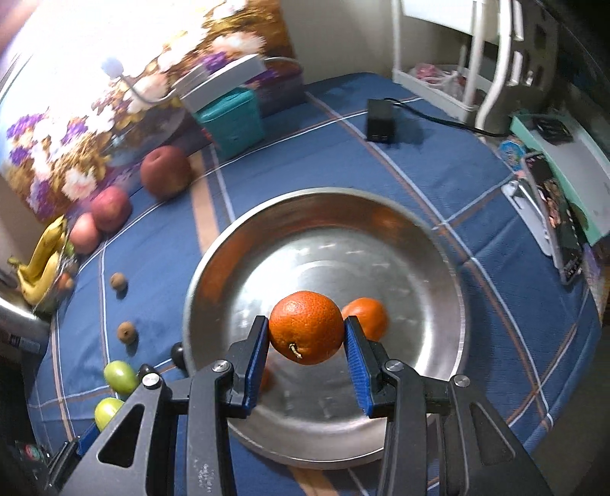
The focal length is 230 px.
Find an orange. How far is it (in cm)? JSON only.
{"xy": [305, 322], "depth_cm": 10.2}
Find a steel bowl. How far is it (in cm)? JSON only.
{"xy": [346, 245], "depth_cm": 21.8}
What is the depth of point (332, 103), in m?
0.332
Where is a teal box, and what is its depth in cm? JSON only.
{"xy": [231, 118], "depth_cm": 25.3}
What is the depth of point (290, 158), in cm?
28.2
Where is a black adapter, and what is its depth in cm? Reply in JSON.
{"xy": [380, 111], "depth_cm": 24.7}
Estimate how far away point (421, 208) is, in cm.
22.3
